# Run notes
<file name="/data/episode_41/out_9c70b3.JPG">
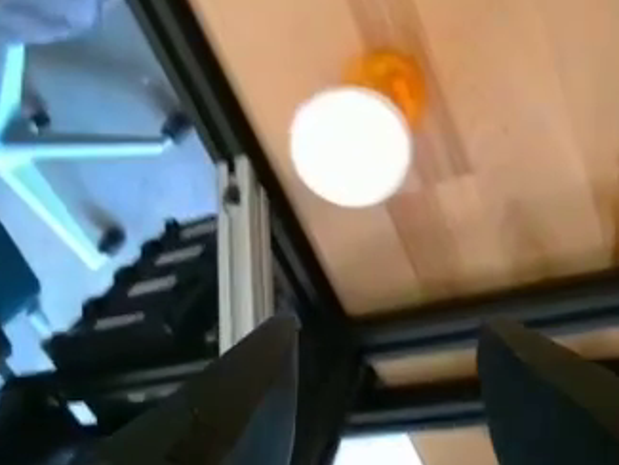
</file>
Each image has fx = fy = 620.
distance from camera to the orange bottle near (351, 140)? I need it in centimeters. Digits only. 21.6
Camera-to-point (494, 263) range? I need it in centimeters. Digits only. 30.0
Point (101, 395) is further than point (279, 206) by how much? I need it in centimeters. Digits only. 12.1
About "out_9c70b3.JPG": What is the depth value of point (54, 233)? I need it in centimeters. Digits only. 142.2
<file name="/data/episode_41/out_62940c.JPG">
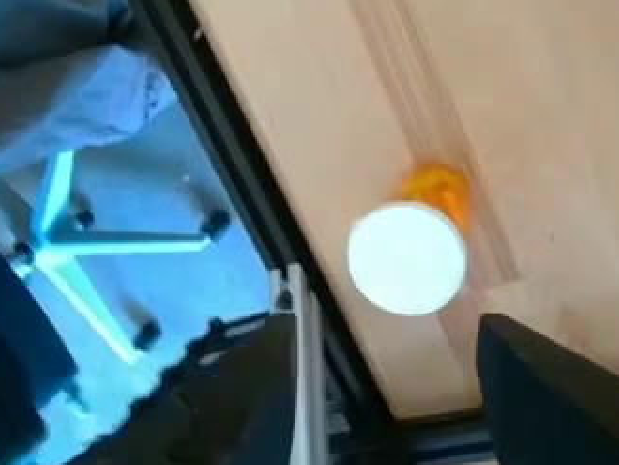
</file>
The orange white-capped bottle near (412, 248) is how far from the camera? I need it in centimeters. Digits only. 22.3
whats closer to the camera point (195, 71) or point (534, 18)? point (534, 18)
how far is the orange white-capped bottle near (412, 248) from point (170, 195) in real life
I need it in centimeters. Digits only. 108.4
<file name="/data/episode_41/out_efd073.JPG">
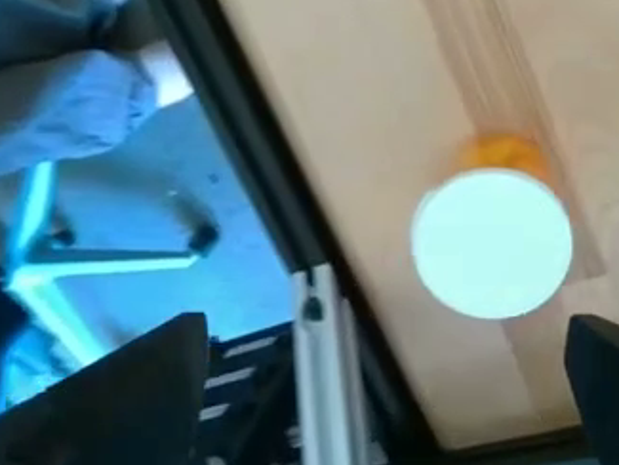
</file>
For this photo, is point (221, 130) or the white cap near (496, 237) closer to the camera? white cap near (496, 237)
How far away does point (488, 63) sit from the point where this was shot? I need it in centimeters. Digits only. 21.2
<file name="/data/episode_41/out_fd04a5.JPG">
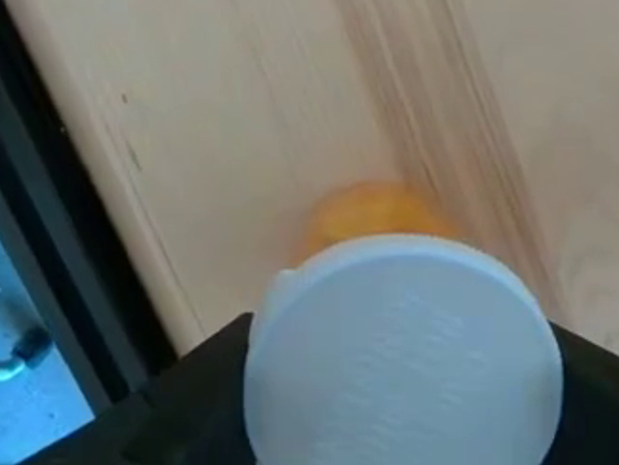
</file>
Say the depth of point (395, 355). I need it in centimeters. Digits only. 7.8
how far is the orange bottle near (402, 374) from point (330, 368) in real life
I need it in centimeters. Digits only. 0.9
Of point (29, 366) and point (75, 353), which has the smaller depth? point (75, 353)
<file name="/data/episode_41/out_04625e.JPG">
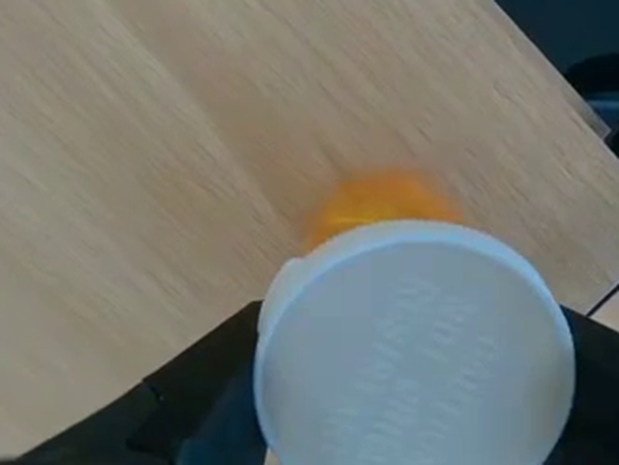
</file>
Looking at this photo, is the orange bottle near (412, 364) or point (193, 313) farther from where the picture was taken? point (193, 313)
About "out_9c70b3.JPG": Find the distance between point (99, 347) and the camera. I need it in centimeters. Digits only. 42.9
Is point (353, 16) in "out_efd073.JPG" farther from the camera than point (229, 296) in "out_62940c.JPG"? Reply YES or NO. NO
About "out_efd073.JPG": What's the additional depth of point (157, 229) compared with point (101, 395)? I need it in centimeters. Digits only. 114.1
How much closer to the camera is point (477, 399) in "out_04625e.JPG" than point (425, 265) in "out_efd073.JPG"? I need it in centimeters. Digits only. 9.8
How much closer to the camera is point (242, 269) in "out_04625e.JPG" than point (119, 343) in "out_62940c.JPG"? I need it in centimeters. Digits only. 128.1
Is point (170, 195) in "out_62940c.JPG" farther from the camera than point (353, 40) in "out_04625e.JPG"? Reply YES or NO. YES
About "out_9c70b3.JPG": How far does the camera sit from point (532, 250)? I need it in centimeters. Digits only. 29.0
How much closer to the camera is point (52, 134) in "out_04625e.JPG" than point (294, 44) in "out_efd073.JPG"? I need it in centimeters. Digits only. 9.0
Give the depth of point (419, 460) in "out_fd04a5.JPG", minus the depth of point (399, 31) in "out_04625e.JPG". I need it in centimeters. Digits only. -5.3
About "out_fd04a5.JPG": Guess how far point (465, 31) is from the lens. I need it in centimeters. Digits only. 13.2
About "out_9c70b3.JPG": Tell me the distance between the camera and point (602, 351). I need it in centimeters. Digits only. 29.6
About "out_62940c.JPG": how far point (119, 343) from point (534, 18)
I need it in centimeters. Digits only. 134.7
